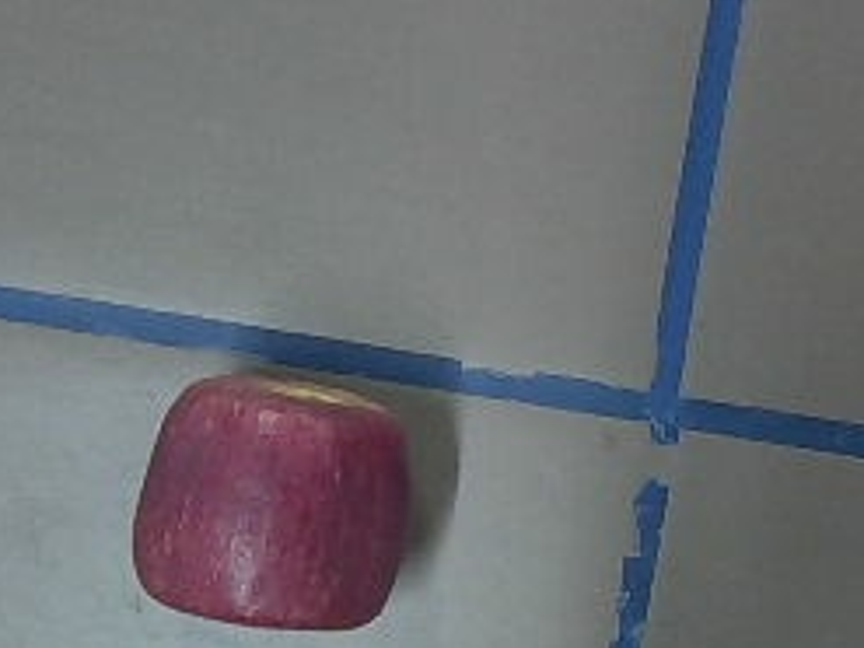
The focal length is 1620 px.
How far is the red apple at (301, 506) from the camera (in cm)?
44.5
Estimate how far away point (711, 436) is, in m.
0.498
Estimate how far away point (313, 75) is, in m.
0.483
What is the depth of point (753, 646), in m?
0.506
